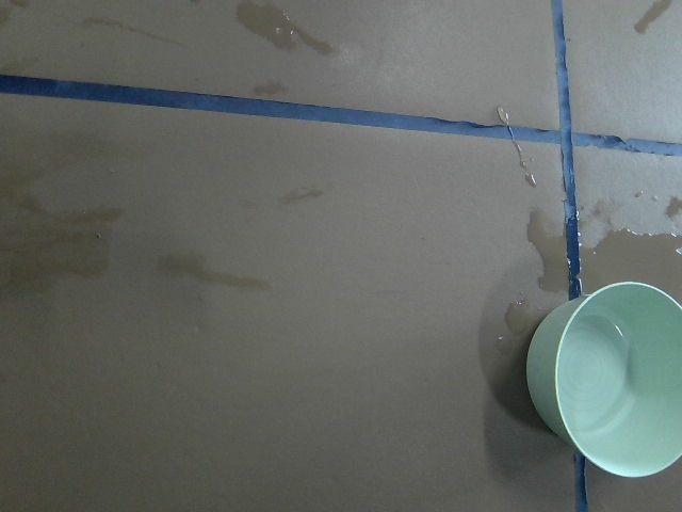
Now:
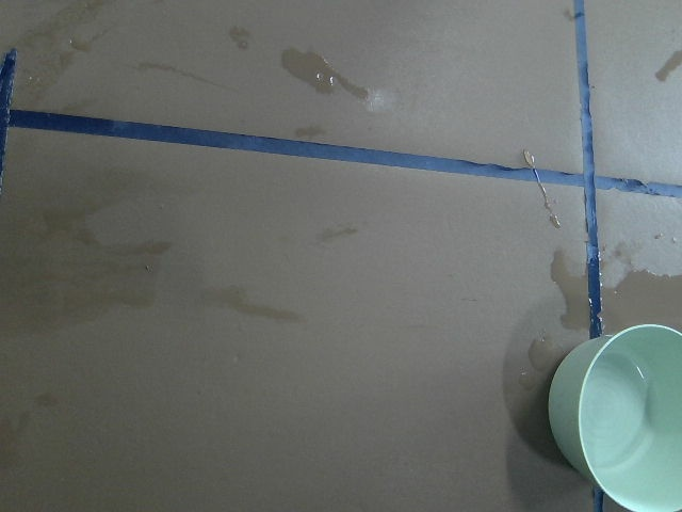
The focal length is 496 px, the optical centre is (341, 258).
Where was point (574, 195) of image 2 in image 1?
[551, 153]
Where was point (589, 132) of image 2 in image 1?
[566, 87]
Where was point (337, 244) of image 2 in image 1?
[301, 208]
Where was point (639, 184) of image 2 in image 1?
[618, 140]
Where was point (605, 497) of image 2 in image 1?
[587, 462]
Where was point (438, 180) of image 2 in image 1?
[407, 139]
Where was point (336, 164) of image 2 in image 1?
[298, 124]
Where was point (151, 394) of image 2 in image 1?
[107, 367]
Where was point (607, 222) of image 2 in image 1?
[586, 180]
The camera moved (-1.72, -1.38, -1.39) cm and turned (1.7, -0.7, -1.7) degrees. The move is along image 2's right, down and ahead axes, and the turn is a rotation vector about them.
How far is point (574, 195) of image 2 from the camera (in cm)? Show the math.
Match in image 1: (551, 153)
Lens distortion: small
With the camera's turn undone = (551, 153) rotated by (-1.7, 0.7, 1.7) degrees = (560, 174)
Parallax in y = 174 - 195 = -21 px
Pixels from centre = 174 - 258 = -84 px
Depth = (focal length × move down - pixels from centre × move ahead) / parallax = (496 × (-1.38) - (-84) × (-1.39)) / (-21) = (-684.48 - 116.76) / (-21) = -801.24 / (-21) = 38.2 cm
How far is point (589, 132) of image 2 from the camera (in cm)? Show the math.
Match in image 1: (566, 87)
Lens distortion: small
With the camera's turn undone = (566, 87) rotated by (-1.7, 0.7, 1.7) degrees = (576, 109)
Parallax in y = 109 - 132 = -23 px
Pixels from centre = 109 - 258 = -149 px
Depth = (focal length × move down - pixels from centre × move ahead) / parallax = (496 × (-1.38) - (-149) × (-1.39)) / (-23) = (-684.48 - 207.11) / (-23) = -891.59 / (-23) = 38.8 cm
